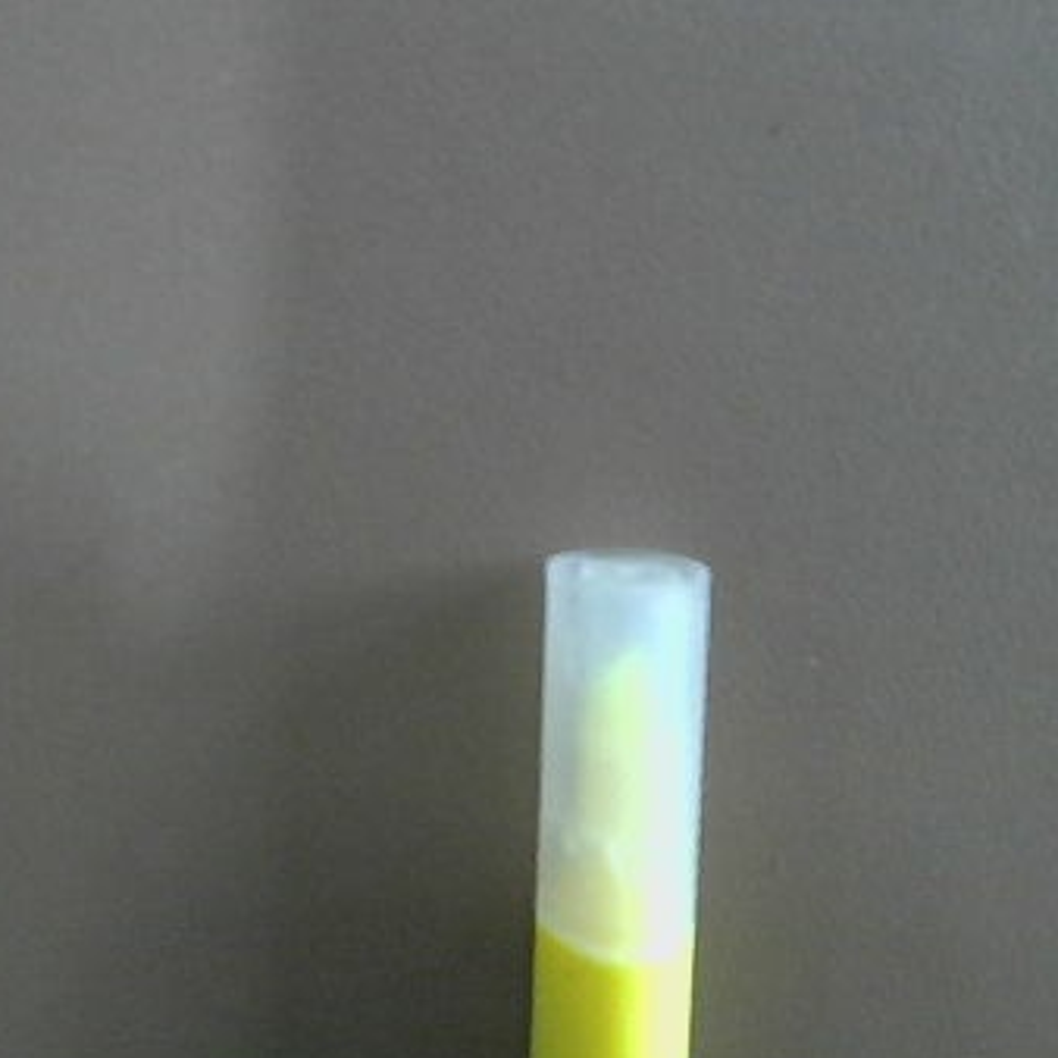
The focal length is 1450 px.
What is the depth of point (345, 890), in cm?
15.0
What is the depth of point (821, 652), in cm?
14.9
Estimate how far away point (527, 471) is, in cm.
14.7
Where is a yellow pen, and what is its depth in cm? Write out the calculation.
Location: (630, 611)
Edge pixels: (541, 823), (697, 828)
Apparent span = √((697 - 541)² + (828 - 823)²) = 156 px
Actual span ≈ 1.6 cm
Distance from the camera = focal length · actual span / apparent span = 1450 · 1.6 / 156 = 14.9 cm
